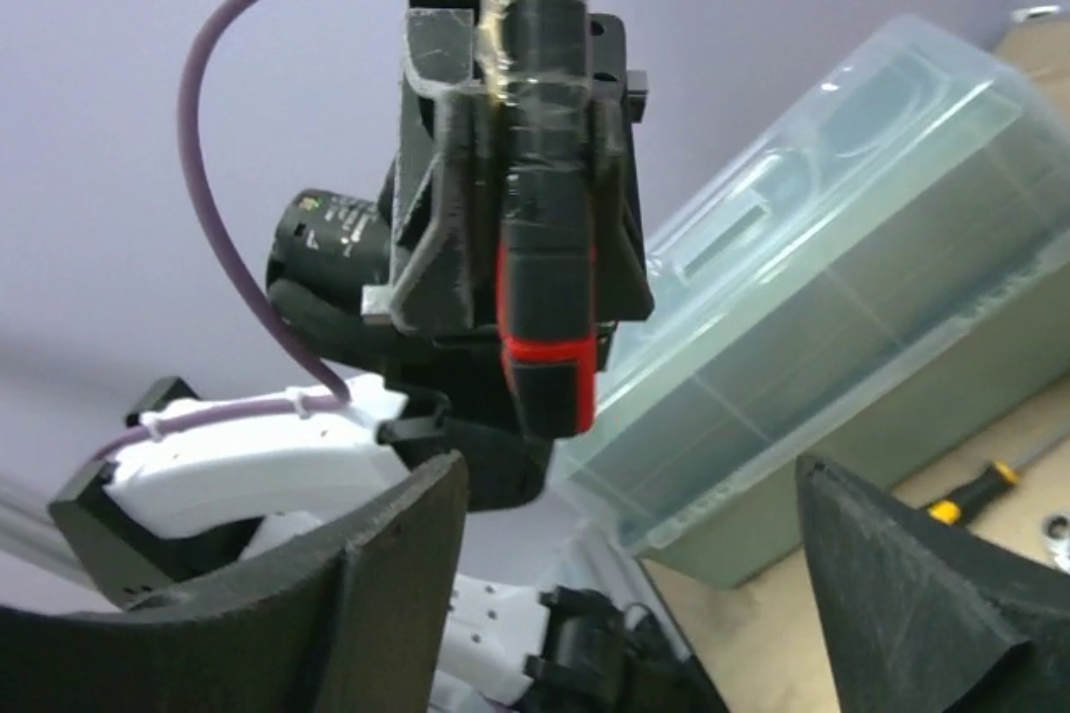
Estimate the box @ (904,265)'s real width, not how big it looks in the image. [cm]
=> 26.1 cm.
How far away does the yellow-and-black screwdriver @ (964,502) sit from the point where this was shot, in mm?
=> 476 mm.
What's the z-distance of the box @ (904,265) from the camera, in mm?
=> 440 mm.
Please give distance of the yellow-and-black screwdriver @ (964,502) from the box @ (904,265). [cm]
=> 16.4 cm.
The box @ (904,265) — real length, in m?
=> 0.407 m.
